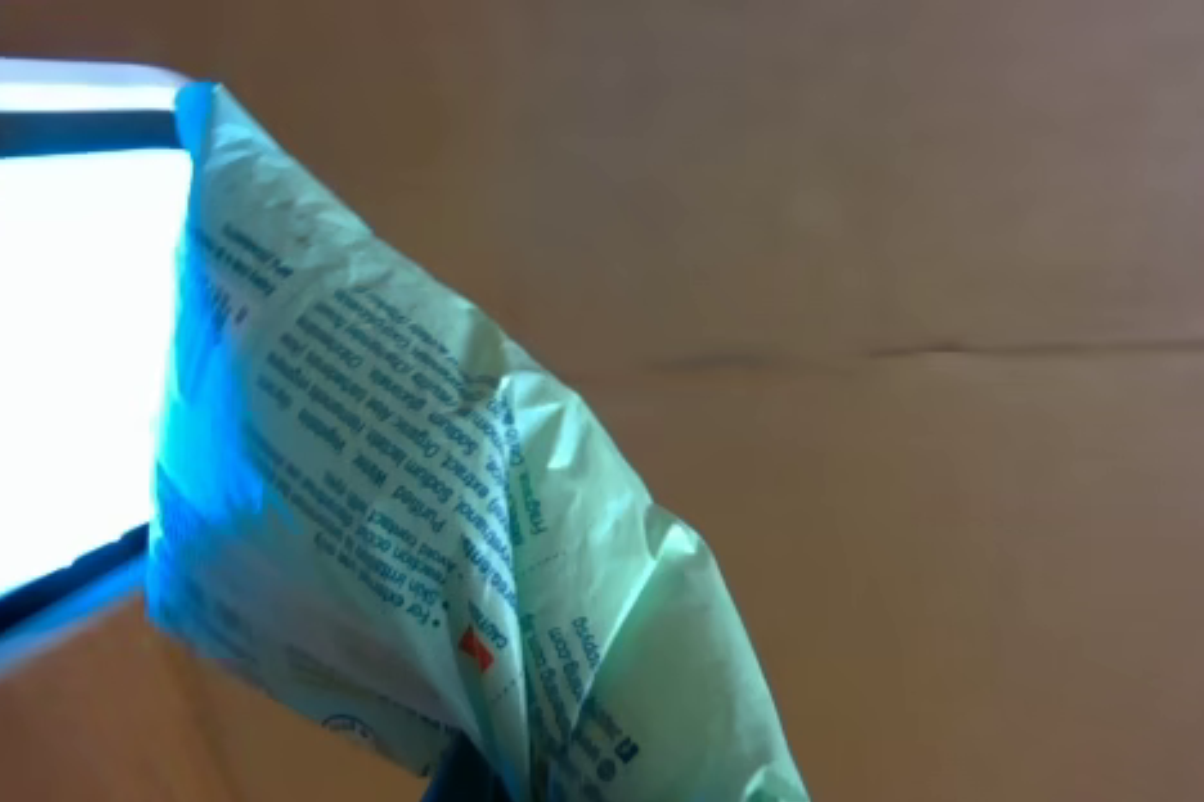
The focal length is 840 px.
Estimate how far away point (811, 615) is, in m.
0.288
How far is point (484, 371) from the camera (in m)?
0.089
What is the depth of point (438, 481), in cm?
8.4
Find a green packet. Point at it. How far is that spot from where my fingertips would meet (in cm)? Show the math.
Where the fingertips would meet: at (572, 764), depth ~ 9.5 cm
Green packet: at (423, 564), depth ~ 8.3 cm
Forward = object depth - fingertip depth = 8.3 - 9.5 = -1.2 cm
Right of the fingertips ~ -1.5 cm
Down from the fingertips ~ -2.4 cm
Straight-line distance = sqrt(forward**2 + right**2 + down**2) = sqrt((-1.2)**2 + (-1.5)**2 + (-2.4)**2) = 3.1 cm
